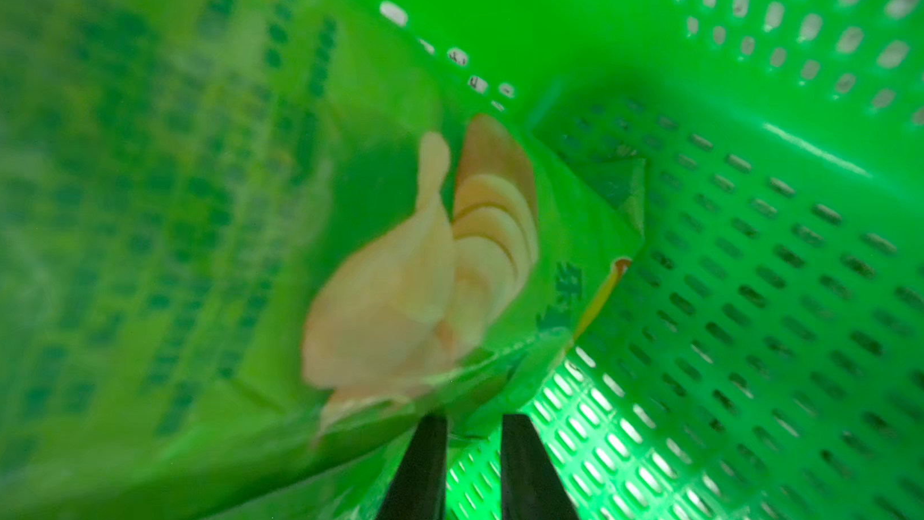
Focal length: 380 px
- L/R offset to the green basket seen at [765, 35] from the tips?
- right: 2.8 inches
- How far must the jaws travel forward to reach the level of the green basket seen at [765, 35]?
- 1.5 inches
